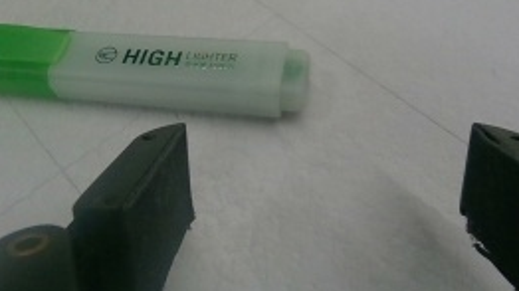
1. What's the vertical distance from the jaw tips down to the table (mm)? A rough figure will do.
about 20 mm
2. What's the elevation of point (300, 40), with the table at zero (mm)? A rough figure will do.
about 0 mm
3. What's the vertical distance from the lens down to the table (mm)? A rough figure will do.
about 119 mm
